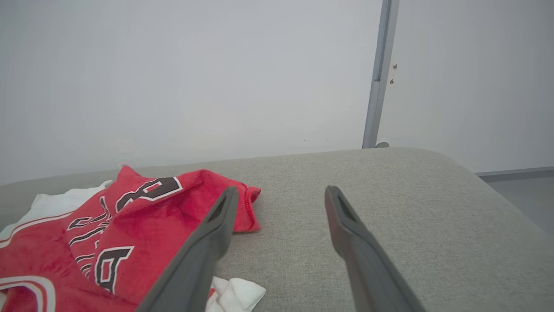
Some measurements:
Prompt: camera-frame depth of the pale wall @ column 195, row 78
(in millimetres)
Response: 514 millimetres.

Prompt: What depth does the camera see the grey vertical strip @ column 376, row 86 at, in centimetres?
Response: 57.5 centimetres.

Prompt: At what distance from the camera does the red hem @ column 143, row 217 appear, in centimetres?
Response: 21.9 centimetres.

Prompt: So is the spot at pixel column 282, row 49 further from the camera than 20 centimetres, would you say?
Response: Yes.

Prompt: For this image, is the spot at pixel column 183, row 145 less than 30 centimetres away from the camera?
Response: No.

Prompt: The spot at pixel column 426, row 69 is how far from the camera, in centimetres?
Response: 57.7 centimetres.

